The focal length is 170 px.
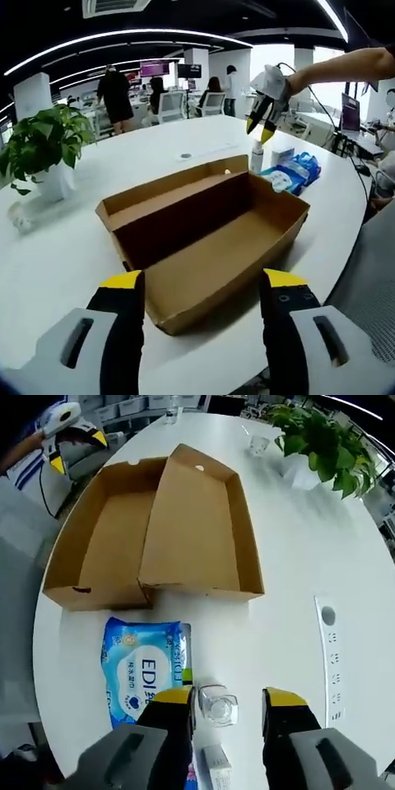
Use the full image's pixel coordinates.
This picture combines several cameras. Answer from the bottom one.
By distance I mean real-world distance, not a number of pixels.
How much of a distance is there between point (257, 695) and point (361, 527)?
28.46 inches

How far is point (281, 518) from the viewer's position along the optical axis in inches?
13.83

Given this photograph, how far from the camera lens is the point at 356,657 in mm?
238

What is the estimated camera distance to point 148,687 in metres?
0.185

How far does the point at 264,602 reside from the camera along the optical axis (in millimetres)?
271

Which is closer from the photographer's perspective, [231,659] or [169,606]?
[231,659]

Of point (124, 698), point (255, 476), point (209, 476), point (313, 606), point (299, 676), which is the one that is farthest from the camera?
point (255, 476)

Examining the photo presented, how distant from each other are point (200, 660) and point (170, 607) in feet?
0.291

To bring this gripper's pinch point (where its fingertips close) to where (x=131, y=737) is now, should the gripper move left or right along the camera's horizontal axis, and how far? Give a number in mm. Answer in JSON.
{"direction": "left", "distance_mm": 63}

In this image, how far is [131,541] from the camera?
296mm

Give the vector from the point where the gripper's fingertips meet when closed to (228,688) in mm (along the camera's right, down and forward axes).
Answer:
(8, 74, 101)

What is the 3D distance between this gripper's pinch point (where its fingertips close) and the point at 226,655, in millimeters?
122

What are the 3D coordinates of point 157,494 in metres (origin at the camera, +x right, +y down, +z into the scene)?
(-0.064, -0.145, 0.223)

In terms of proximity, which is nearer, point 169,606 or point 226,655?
point 226,655

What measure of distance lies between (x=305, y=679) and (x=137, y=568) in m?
0.340

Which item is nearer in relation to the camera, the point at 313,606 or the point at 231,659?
the point at 231,659

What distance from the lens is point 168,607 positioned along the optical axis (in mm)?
259

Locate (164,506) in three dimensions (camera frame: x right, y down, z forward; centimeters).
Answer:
(-5.0, -12.3, 22.5)

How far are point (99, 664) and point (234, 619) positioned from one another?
0.226 meters

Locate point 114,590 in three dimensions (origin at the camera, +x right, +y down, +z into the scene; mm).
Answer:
(-96, -4, 184)

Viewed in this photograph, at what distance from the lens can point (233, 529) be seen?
0.301m

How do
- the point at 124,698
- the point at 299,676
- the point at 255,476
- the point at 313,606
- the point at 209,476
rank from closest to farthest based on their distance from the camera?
the point at 124,698 < the point at 299,676 < the point at 313,606 < the point at 209,476 < the point at 255,476

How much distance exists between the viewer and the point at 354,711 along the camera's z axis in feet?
0.625

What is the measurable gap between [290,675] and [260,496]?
16.31 inches

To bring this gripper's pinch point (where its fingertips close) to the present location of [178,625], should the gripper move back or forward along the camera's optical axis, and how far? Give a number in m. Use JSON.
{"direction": "forward", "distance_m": 0.095}

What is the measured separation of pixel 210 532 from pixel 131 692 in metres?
0.259

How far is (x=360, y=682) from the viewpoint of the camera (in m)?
0.216
